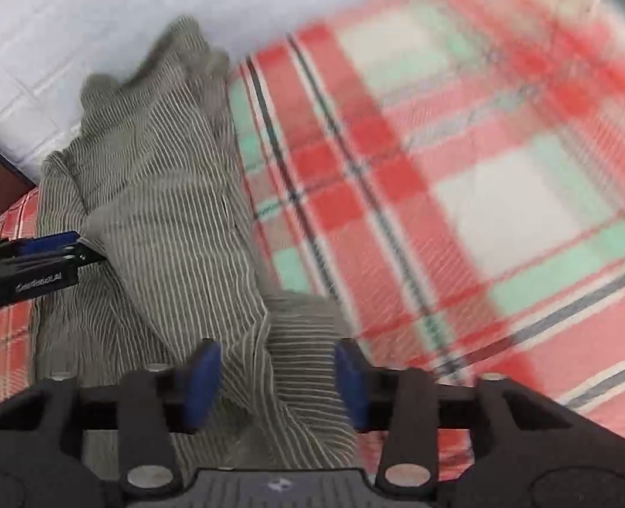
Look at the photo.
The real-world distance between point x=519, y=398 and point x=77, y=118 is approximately 55.3cm.
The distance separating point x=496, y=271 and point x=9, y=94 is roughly 54.5cm.
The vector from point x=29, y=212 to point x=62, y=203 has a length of 13.6cm.
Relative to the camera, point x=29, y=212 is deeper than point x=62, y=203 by 8.3cm.
